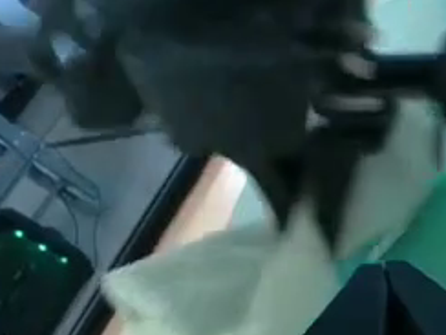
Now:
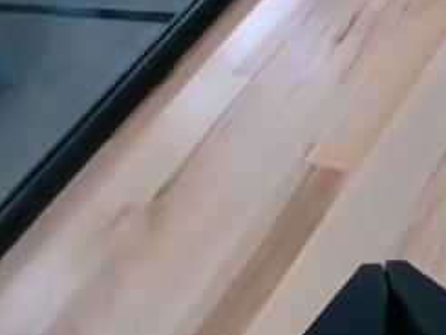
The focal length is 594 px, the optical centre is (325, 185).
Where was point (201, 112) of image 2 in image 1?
[225, 204]
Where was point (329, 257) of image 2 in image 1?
hidden
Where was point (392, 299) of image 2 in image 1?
on the gripper
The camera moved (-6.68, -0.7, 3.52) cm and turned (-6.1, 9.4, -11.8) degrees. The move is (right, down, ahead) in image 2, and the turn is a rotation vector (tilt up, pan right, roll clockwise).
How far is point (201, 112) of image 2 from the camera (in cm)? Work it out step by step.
Same point in image 1: (225, 204)
Lens distortion: small
Without the rotation = (225, 204) rotated by (6.1, -9.4, 11.8) degrees = (126, 108)
Parallax in x = 126 - 201 = -75 px
Pixels from centre = 126 - 325 = -199 px
Depth = (focal length × move right - pixels from centre × move ahead) / parallax = (594 × (-6.68) - (-199) × 3.52) / (-75) = (-3967.92 - (-700.48)) / (-75) = -3267.44 / (-75) = 43.6 cm
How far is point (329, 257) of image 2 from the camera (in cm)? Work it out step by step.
Same point in image 1: hidden, so can't triangulate
Depth ≈ 29.6 cm
